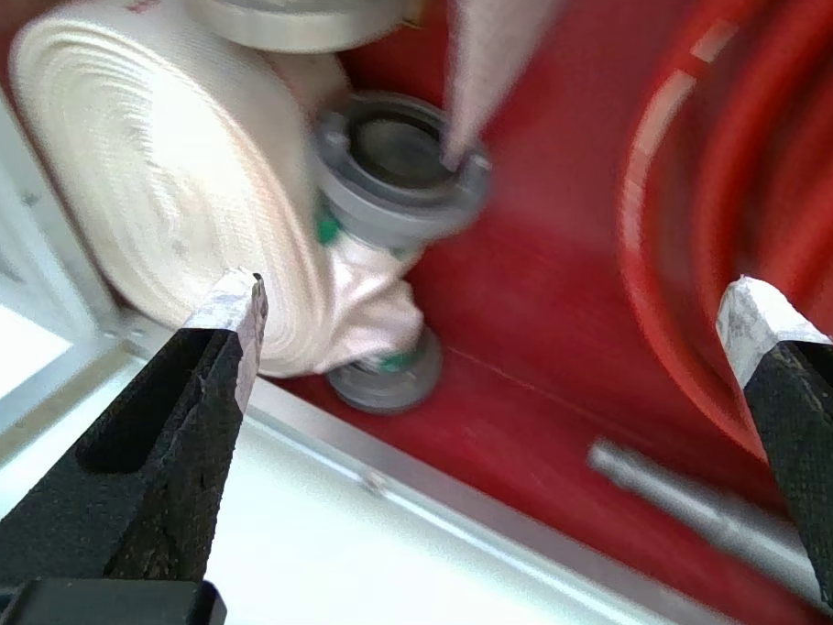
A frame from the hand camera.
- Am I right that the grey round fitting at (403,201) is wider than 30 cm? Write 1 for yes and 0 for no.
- 0
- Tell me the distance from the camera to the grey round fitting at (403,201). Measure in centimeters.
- 33.7 cm
